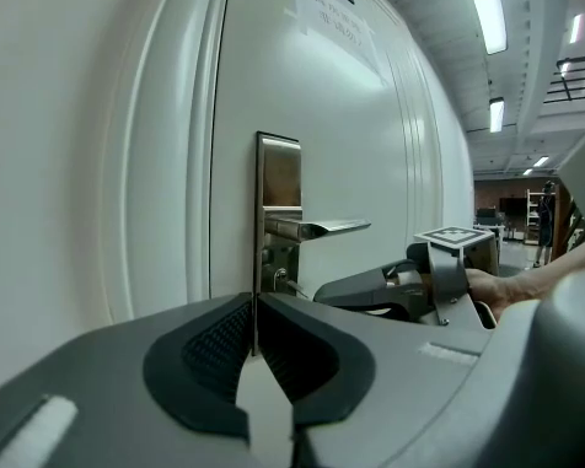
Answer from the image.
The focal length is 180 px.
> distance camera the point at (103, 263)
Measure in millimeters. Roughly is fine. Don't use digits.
one hundred twenty-four millimetres
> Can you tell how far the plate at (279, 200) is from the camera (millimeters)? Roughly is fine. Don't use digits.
two hundred forty-one millimetres
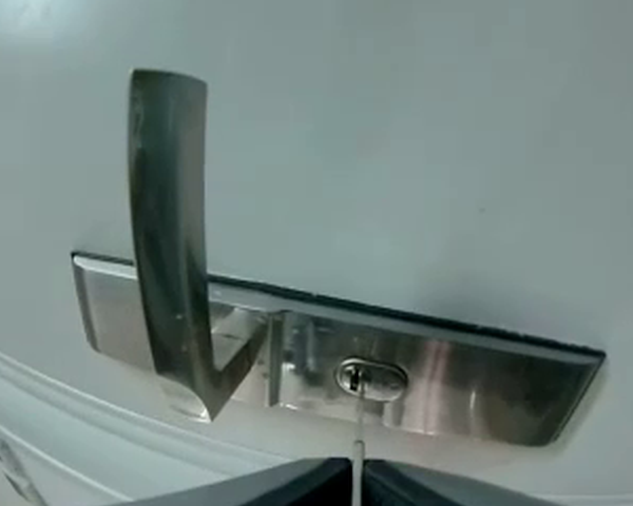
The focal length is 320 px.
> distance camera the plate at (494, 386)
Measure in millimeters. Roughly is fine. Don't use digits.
one hundred thirty-three millimetres
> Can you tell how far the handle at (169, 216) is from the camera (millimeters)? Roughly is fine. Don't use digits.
ninety-six millimetres
